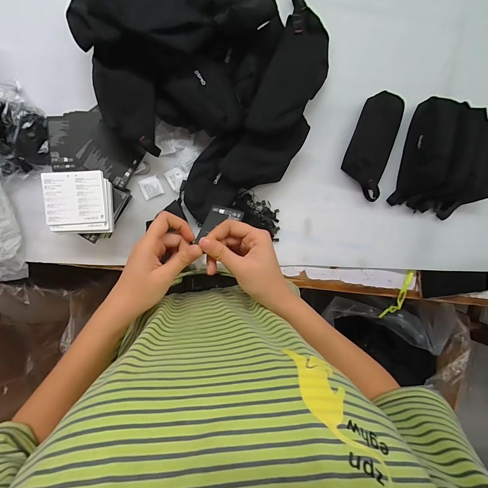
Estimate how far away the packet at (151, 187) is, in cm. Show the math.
Edges: (147, 177), (155, 197)
True size ≈ 4.4 cm
Size in the image = √((155 − 147)² + (197 − 177)²) = 22 px
Focal length ≈ 260 px
Distance = focal length × true size ÷ size in the image = 260 × 4.4 ÷ 22 = 52.0 cm
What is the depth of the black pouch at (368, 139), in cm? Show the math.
Edges: (395, 94), (364, 197)
True size ≈ 22.2 cm
Size in the image = √((395 − 364)² + (197 − 94)²) = 108 px
Distance = focal length × true size ÷ size in the image = 260 × 22.2 ÷ 108 = 53.4 cm
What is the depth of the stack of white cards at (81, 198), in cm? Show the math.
Edges: (43, 202), (112, 202)
True size ≈ 12.2 cm
Size in the image = 112 − 43 = 69 px
Distance = focal length × true size ÷ size in the image = 260 × 12.2 ÷ 69 = 46.0 cm
